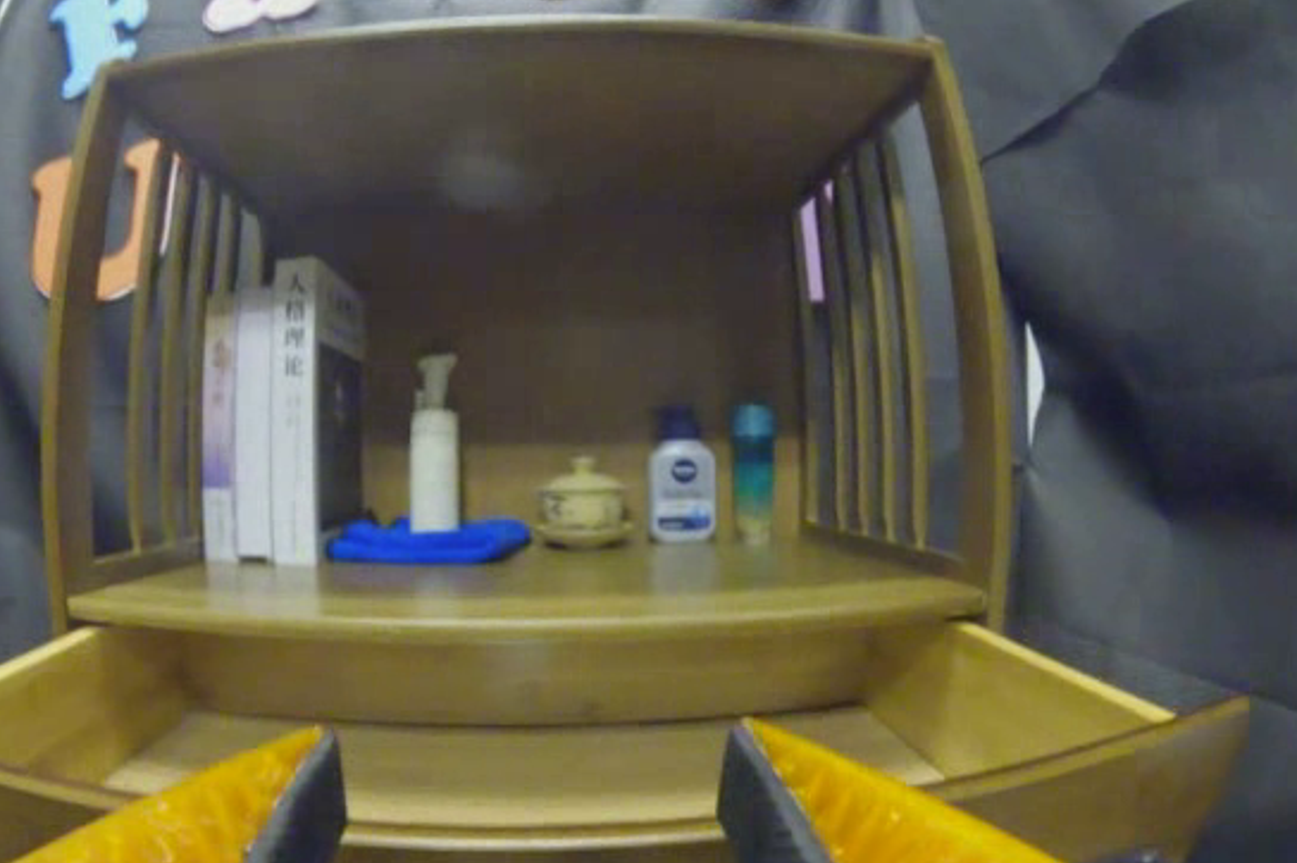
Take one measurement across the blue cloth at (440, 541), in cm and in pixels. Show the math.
Physical size ≈ 16.0 cm
Edge pixels: (334, 541), (528, 541)
Apparent size = 528 - 334 = 194 px
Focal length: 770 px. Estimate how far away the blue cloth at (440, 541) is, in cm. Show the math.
Distance = focal length * physical size / apparent size = 770 * 16.0 / 194 = 63.5 cm
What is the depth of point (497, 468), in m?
0.721
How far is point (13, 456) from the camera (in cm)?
101.5
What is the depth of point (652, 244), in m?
0.725
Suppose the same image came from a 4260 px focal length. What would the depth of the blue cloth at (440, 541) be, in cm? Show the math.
Distance = focal length * physical size / apparent size = 4260 * 16.0 / 194 = 351.3 cm
